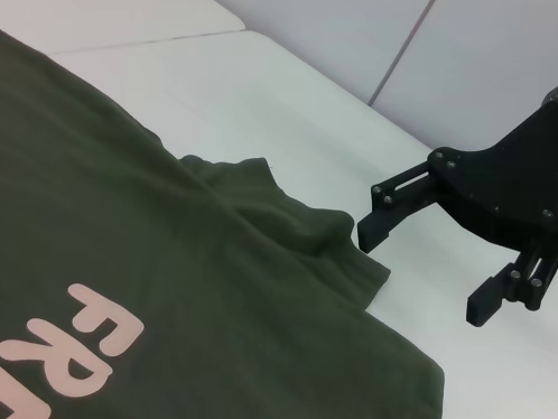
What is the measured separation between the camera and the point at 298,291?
455 mm

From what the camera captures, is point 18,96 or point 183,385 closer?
point 183,385

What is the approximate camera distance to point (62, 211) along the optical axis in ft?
1.37

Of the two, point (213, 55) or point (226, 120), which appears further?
point (213, 55)

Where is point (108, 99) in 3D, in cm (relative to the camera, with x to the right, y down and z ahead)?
(-13.1, -8.5, 53.3)

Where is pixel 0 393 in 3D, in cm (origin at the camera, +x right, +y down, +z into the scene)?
(-12.1, 8.1, 30.3)

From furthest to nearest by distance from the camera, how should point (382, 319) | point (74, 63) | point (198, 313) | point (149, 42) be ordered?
point (149, 42), point (74, 63), point (382, 319), point (198, 313)

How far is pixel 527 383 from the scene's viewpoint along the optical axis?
1.639ft

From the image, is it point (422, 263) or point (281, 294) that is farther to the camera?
point (422, 263)

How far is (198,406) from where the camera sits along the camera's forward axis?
1.131ft

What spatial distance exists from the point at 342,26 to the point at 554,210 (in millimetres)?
537

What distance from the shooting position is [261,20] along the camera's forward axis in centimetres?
87.4

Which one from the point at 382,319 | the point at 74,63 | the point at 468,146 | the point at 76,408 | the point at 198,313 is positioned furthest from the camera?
the point at 468,146

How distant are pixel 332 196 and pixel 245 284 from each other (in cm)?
18.5

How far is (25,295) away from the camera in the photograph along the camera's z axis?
0.35 m

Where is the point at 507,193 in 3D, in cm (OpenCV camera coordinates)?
(12.0, -0.9, 35.8)

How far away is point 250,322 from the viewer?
41.0 cm

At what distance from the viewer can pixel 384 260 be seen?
0.55 metres

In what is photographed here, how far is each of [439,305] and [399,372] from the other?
11.4cm

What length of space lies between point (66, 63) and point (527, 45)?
1.557 feet

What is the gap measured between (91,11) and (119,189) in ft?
0.95

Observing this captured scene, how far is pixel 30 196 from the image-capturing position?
41.5 cm

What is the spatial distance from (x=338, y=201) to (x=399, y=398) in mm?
221
